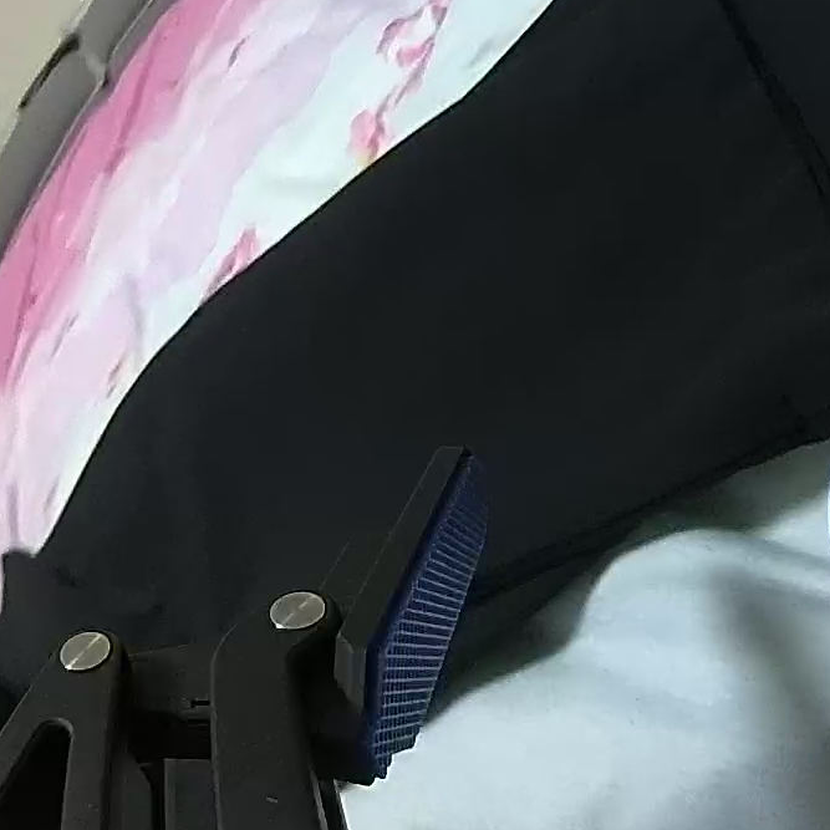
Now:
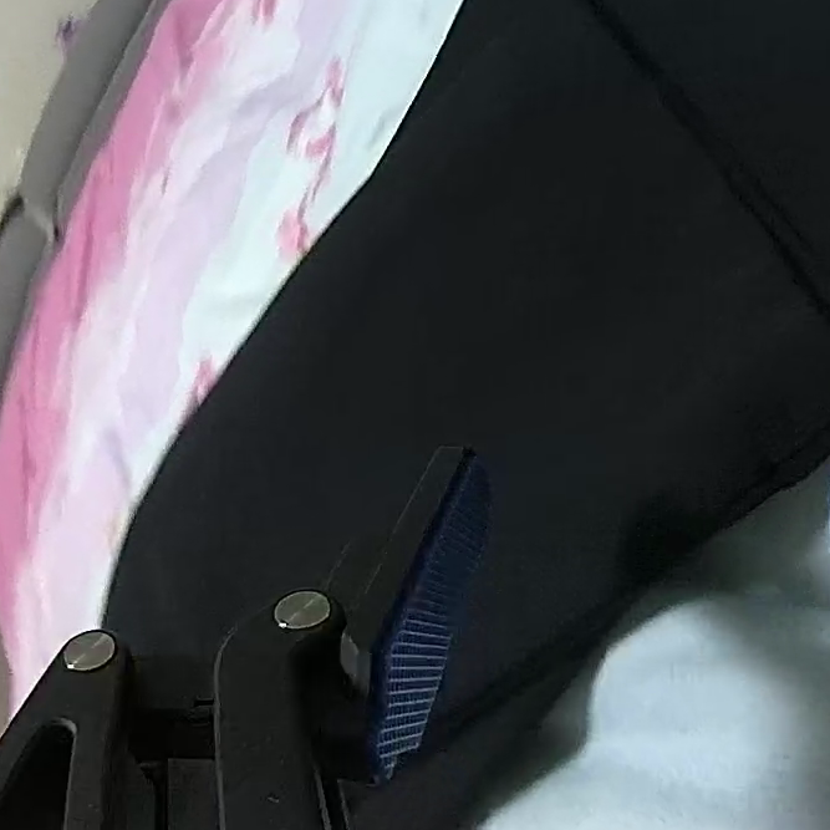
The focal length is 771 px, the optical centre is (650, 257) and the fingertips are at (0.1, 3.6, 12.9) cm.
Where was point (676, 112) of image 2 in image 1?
[776, 104]
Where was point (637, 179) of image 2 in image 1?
[729, 154]
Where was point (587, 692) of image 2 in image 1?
[581, 597]
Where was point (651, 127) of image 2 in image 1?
[751, 112]
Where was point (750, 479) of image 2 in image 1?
[776, 432]
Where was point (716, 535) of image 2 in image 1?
[732, 475]
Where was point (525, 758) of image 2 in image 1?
[510, 648]
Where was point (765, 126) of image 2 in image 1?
out of view
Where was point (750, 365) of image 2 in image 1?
[798, 335]
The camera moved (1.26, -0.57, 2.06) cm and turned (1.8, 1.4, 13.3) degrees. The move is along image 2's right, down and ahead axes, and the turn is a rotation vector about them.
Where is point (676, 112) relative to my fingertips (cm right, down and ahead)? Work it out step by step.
Same point in image 1: (776, 104)
Lens distortion: small
Without the rotation = (776, 104) rotated by (-1.8, -1.4, -13.3) degrees = (721, 107)
Parallax in x = 721 - 676 = 45 px
Pixels from centre = 721 - 650 = 71 px
Depth = (focal length · move right - pixels from centre · move ahead) / parallax = (771 · 1.26 - 71 · 2.06) / 45 = (971.46 - 146.26) / 45 = 825.2 / 45 = 18.3 cm
Right of the camera = (x - centre x) · depth / focal length = (676 - 650) · 18.3 / 771 = 0.6 cm
Down from the camera = (y - centre y) · depth / focal length = (112 - 257) · 18.3 / 771 = -3.4 cm
Offset = (right, down, depth) - fingertips = (0.6, -3.4, 18.3) - (0.1, 3.6, 12.9) = (0.5, -7.0, 5.4) cm
Is that point where the fingertips would close? no
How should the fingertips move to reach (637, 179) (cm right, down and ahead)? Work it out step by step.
Same point in image 1: (729, 154)
Lens distortion: small
Without the rotation = (729, 154) rotated by (-1.8, -1.4, -13.3) degrees = (687, 165)
Parallax in x = 687 - 637 = 50 px
Pixels from centre = 687 - 650 = 37 px
Depth = (focal length · move right - pixels from centre · move ahead) / parallax = (771 · 1.26 - 37 · 2.06) / 50 = (971.46 - 76.22) / 50 = 895.24 / 50 = 17.9 cm
Right of the camera = (x - centre x) · depth / focal length = (637 - 650) · 17.9 / 771 = -0.3 cm
Down from the camera = (y - centre y) · depth / focal length = (179 - 257) · 17.9 / 771 = -1.8 cm
Offset = (right, down, depth) - fingertips = (-0.3, -1.8, 17.9) - (0.1, 3.6, 12.9) = (-0.4, -5.4, 5.0) cm
Is that point where the fingertips would close? no
